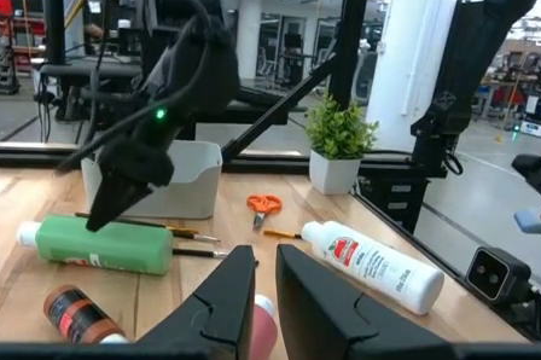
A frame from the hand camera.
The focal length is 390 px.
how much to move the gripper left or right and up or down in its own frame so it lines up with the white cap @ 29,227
0.221 m to the left / 0.120 m down
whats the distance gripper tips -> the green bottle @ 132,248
approximately 0.295 m
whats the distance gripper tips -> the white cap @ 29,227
approximately 0.371 m
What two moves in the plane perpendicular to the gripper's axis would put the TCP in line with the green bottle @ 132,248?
0.107 m to the left / 0.128 m down
